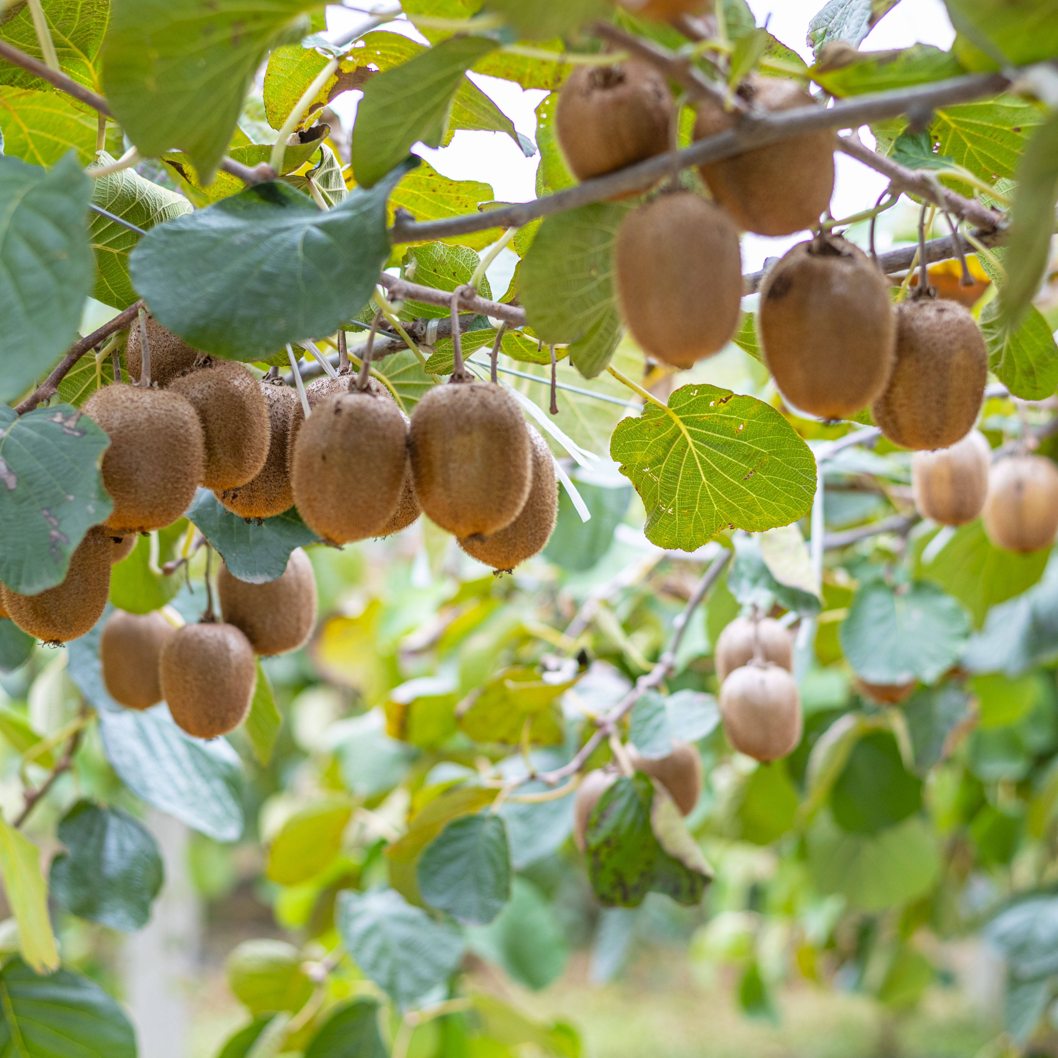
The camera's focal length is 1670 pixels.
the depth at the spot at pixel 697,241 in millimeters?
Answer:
578 millimeters
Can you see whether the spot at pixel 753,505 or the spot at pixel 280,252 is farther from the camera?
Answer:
The spot at pixel 753,505
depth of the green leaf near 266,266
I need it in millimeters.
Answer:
646 millimeters
